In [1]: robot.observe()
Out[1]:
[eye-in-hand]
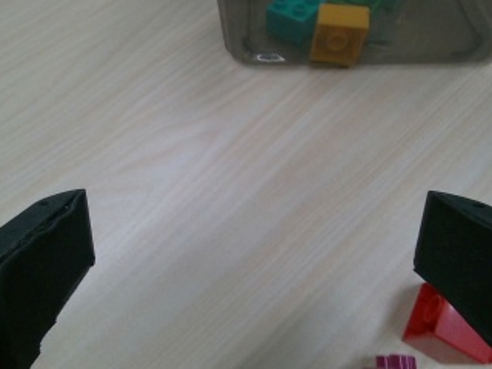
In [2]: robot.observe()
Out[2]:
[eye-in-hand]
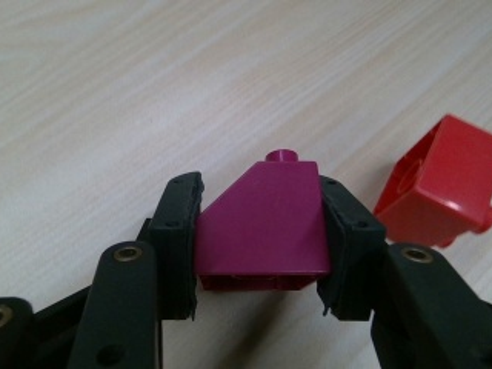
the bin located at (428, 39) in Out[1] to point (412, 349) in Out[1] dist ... 18.4 centimetres
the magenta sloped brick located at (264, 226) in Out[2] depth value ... 8.7 centimetres
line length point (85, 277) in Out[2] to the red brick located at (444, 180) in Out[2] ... 11.3 centimetres
